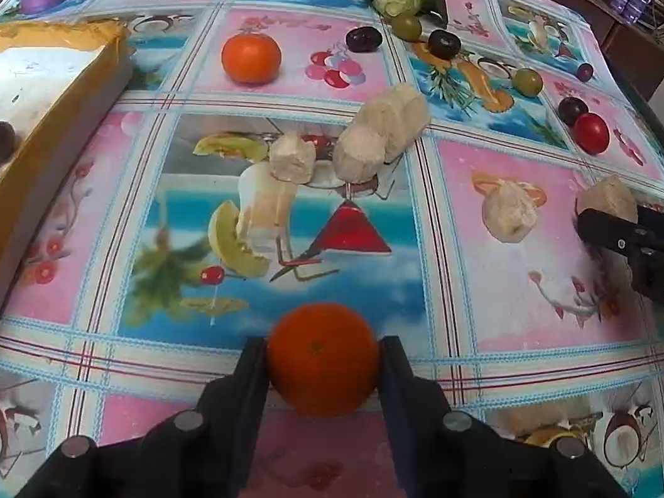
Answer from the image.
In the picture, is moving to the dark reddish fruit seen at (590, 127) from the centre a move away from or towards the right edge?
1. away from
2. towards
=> 2. towards
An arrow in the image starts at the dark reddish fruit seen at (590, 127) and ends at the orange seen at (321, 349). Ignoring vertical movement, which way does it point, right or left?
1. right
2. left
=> 2. left
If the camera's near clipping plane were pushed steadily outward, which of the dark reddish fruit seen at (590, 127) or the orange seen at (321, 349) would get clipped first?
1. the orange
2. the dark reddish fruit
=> 1. the orange
